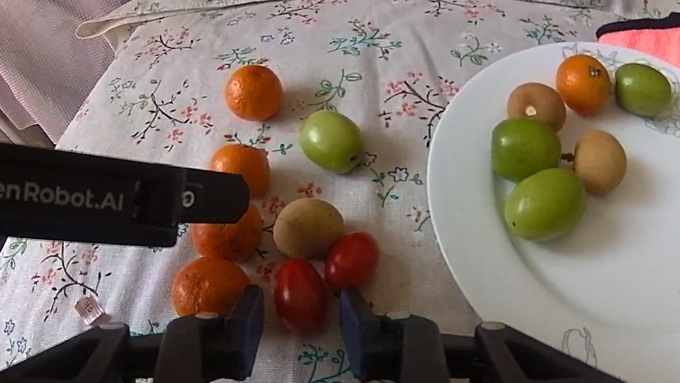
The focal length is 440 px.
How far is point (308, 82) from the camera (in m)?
0.261
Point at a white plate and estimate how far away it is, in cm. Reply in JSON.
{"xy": [658, 290], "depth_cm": 13.1}
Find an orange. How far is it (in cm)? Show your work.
Position in the image: (254, 89)
Edges: (224, 88), (280, 97)
Span in pixels = sqrt((280 - 224)**2 + (97 - 88)**2) = 57 px
Real span ~ 3.2 cm
Distance from the camera = focal length * real span / span in pixels = 440 * 3.2 / 57 = 24.7 cm
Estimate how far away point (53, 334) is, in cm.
19.4
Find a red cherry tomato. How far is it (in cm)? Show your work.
Position in the image: (352, 258)
Edges: (325, 267), (379, 254)
Span in pixels = sqrt((379 - 325)**2 + (267 - 254)**2) = 56 px
Real span ~ 2.2 cm
Distance from the camera = focal length * real span / span in pixels = 440 * 2.2 / 56 = 17.3 cm
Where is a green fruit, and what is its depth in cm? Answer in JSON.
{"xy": [544, 205], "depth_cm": 14.8}
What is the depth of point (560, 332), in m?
0.132
